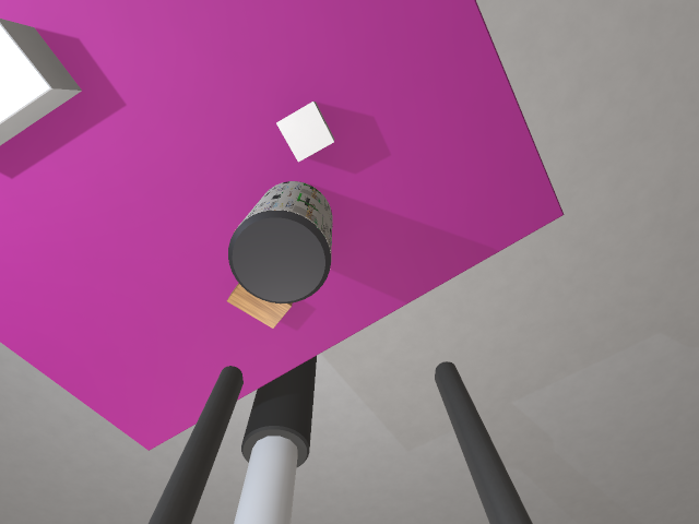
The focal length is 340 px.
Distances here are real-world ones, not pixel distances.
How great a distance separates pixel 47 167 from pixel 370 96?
304mm

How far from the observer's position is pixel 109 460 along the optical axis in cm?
151.9

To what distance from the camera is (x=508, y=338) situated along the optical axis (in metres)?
1.325

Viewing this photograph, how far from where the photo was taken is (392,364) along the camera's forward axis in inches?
53.35

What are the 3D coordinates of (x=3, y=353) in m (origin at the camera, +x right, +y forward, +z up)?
(-1.274, 1.270, -0.336)

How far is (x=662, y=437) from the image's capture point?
5.199ft

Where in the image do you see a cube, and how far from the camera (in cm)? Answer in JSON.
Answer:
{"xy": [306, 131], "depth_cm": 28.2}

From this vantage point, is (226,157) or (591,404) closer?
(226,157)

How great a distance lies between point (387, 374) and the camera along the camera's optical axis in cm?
137.7

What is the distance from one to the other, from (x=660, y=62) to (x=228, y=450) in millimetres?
2043

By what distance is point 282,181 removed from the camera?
1.089ft

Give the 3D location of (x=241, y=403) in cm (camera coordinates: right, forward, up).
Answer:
(-44.0, 141.1, -57.9)

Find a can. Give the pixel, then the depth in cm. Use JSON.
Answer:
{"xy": [284, 245], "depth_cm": 24.1}

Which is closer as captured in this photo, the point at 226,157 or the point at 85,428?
the point at 226,157

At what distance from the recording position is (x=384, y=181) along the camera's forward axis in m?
0.335

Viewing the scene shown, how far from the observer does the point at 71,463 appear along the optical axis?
1.519m

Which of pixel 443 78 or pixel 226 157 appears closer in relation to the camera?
pixel 443 78

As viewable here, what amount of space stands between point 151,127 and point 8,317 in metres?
0.280

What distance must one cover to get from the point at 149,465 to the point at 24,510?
0.707 metres

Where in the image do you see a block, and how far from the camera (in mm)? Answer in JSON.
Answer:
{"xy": [258, 307], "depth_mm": 367}
